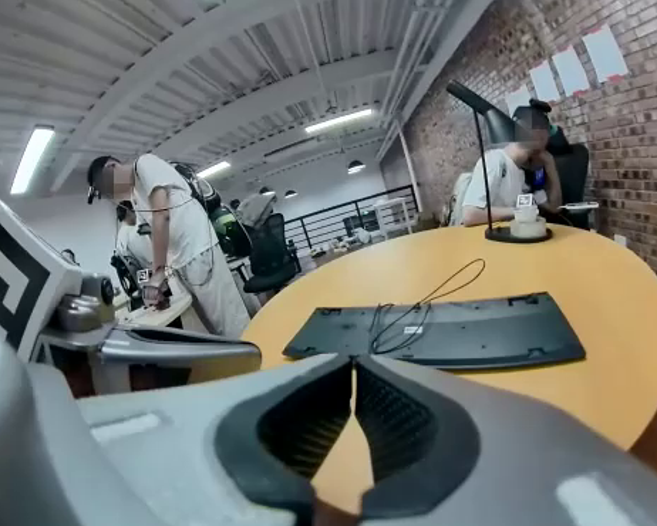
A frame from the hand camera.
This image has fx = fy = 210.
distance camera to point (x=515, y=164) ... 71.5 cm
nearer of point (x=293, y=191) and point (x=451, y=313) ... point (x=451, y=313)
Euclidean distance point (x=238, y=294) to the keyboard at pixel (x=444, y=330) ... 134.8 cm
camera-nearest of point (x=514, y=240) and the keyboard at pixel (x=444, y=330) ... the keyboard at pixel (x=444, y=330)
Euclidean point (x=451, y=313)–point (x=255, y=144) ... 556.5 cm
